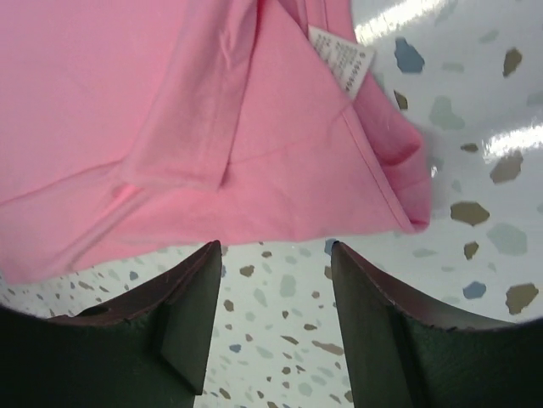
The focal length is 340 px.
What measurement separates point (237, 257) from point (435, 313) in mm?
244

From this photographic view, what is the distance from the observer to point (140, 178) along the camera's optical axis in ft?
0.851

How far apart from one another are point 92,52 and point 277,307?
0.271 m

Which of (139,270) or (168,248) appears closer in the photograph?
(168,248)

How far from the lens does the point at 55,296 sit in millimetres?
510

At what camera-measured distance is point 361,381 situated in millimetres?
97

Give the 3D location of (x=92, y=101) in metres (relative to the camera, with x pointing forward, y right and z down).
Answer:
(0.298, -0.167, -0.097)

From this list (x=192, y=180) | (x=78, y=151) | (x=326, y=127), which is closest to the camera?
(x=326, y=127)

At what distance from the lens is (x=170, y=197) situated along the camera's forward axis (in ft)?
1.007

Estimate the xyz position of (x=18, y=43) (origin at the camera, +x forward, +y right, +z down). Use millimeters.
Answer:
(308, -242, -154)

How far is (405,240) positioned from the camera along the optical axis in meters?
0.227

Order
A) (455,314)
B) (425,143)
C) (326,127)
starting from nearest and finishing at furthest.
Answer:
1. (455,314)
2. (425,143)
3. (326,127)

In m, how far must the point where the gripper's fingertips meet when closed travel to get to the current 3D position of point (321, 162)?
0.097

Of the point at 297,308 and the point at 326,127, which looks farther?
the point at 297,308

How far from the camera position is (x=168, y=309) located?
0.078 meters

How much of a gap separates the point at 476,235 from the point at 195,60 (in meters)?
0.209

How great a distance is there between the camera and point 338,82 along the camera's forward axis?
203mm

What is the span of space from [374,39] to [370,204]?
97mm

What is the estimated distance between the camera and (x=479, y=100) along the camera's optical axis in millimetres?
176

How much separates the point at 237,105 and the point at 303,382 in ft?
0.908

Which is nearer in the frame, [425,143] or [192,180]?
[425,143]

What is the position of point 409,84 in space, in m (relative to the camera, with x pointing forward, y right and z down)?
(0.187, 0.074, -0.070)

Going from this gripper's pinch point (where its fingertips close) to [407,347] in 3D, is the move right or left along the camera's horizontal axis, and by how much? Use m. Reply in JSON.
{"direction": "right", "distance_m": 0.025}

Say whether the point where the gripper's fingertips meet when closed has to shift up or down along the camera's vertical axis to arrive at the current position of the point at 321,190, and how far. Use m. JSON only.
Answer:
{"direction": "up", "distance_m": 0.031}

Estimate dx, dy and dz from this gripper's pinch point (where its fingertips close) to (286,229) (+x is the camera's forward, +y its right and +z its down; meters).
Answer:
(0.115, 0.008, -0.002)

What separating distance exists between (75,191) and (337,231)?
0.987 ft

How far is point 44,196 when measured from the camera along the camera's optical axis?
1.317 feet
